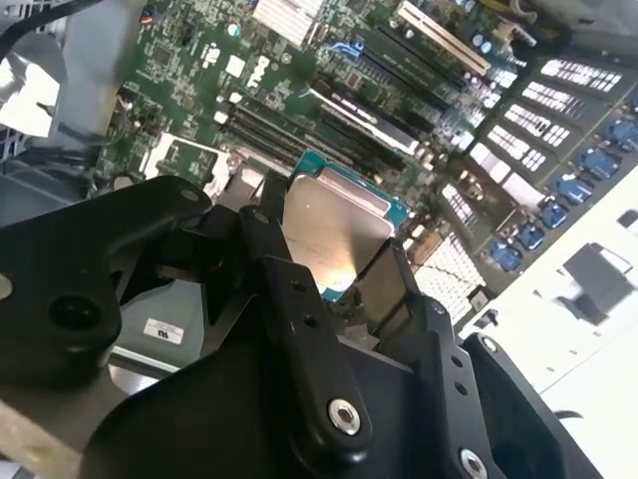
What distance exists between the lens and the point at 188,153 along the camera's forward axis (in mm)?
357

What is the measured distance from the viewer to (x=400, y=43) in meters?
0.306

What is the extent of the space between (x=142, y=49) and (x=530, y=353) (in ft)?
1.917

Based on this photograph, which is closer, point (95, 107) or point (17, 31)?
point (17, 31)

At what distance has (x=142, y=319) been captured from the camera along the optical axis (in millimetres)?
319

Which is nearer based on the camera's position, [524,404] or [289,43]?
[524,404]

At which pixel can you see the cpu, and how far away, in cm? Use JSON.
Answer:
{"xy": [334, 235], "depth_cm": 14.1}

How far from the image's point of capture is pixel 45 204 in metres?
0.358

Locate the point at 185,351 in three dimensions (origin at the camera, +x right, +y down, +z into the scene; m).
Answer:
(-0.109, 0.092, 0.322)

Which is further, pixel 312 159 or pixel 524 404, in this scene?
pixel 312 159

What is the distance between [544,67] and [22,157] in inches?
18.46

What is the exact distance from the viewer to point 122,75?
33.4cm

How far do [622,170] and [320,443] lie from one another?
24.9cm

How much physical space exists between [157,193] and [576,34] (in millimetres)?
288

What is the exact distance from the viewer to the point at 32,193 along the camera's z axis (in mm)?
358

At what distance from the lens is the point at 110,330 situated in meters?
0.062

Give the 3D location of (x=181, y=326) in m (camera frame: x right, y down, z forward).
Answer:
(-0.116, 0.075, 0.335)

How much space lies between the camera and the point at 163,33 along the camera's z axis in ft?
1.007
